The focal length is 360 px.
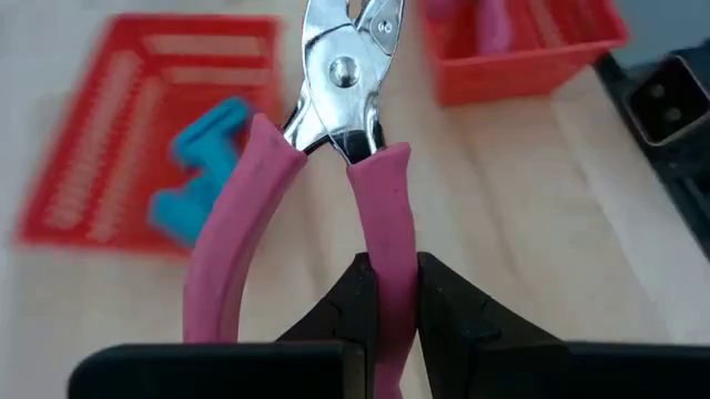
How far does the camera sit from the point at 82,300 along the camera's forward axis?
217 mm

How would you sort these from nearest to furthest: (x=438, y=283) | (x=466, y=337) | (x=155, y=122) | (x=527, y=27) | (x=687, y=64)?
(x=466, y=337) → (x=438, y=283) → (x=687, y=64) → (x=155, y=122) → (x=527, y=27)

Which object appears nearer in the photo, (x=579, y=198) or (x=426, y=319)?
(x=426, y=319)

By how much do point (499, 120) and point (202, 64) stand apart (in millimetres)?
213

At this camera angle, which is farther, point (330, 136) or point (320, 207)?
point (320, 207)

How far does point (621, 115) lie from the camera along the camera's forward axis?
25.1 cm

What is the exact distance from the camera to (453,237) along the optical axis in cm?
22.4

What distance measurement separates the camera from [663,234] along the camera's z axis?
0.221 meters

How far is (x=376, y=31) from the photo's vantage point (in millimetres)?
85

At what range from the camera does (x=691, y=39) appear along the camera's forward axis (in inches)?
10.71

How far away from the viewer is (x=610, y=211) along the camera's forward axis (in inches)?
8.97

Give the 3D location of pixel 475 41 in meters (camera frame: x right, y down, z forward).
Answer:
(0.086, -0.120, 0.263)

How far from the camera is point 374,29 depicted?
8.5 centimetres

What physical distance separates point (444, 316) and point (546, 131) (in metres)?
0.223

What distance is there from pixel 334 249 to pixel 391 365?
133mm

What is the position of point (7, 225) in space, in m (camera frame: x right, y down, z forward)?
(-0.235, 0.014, 0.238)

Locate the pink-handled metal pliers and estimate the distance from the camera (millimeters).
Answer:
[332,132], 82 millimeters

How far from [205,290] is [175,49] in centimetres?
21.2
